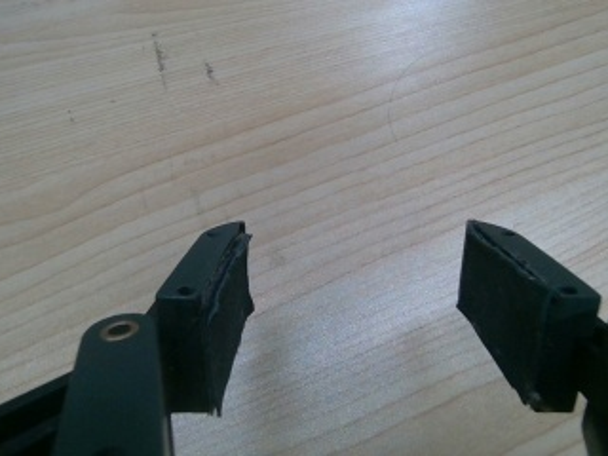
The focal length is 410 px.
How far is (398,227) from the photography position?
5.86 inches

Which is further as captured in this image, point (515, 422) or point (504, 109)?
point (504, 109)

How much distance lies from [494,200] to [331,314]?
0.075m

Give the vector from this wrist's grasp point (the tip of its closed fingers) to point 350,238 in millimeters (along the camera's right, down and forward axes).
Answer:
(5, -4, 35)

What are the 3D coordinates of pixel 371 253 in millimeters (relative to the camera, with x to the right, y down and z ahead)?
(24, 9, 145)

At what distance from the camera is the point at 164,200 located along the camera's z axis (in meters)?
0.160

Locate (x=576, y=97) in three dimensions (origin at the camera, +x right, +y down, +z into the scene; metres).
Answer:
(0.118, -0.056, 0.175)

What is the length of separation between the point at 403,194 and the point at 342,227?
0.027 metres

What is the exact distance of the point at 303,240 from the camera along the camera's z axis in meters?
0.149

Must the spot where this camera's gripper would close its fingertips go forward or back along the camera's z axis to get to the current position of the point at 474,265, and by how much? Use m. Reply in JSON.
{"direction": "back", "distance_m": 0.019}

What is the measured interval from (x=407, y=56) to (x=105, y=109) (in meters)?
0.140

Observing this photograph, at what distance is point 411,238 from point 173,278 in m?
0.094

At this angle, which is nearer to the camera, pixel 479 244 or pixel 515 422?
pixel 479 244

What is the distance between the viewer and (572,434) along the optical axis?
0.112 metres

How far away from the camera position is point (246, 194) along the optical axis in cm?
15.9

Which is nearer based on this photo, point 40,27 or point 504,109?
point 504,109

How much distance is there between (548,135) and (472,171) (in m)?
0.038

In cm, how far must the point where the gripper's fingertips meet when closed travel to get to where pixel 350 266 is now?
3.0

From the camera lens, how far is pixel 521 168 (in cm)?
15.8

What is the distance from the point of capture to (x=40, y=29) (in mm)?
213

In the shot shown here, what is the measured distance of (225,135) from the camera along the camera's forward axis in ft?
0.571

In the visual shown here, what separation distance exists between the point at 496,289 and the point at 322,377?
0.062 m

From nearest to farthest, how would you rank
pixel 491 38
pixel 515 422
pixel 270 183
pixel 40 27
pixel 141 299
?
pixel 515 422 → pixel 141 299 → pixel 270 183 → pixel 491 38 → pixel 40 27

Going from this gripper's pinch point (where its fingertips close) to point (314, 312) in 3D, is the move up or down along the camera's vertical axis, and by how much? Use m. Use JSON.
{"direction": "down", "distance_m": 0.020}

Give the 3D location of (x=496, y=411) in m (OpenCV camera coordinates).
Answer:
(0.056, 0.053, 0.118)

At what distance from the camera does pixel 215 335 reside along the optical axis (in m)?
0.076

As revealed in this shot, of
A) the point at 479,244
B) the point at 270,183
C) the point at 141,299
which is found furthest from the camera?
the point at 270,183
